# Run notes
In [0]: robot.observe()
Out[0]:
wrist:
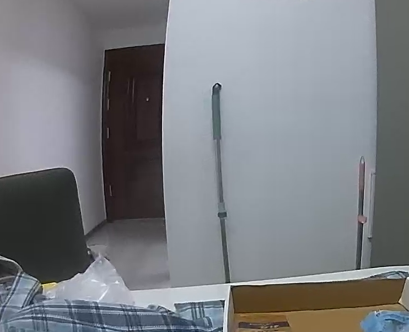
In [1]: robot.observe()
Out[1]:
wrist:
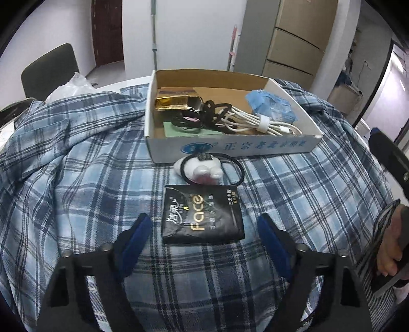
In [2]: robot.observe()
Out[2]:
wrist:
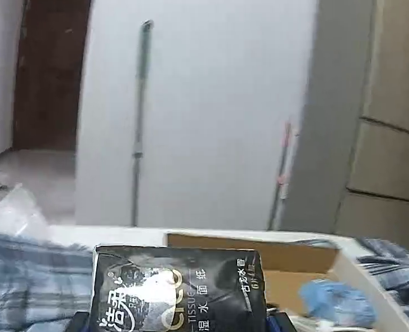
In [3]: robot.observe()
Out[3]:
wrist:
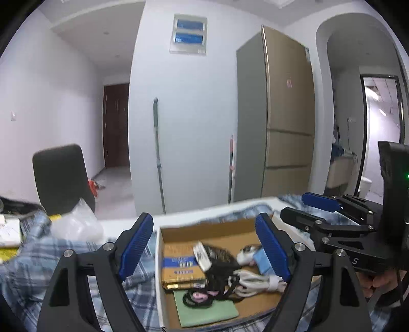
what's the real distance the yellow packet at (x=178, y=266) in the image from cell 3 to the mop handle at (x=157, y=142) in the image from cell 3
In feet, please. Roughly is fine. 4 ft
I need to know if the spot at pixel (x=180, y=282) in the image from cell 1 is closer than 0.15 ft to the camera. no
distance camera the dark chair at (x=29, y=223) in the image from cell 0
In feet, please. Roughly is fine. 3 ft
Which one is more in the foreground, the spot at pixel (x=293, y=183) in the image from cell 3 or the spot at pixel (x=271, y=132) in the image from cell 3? the spot at pixel (x=271, y=132) in the image from cell 3
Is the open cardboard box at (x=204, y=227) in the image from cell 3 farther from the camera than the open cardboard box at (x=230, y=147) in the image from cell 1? yes
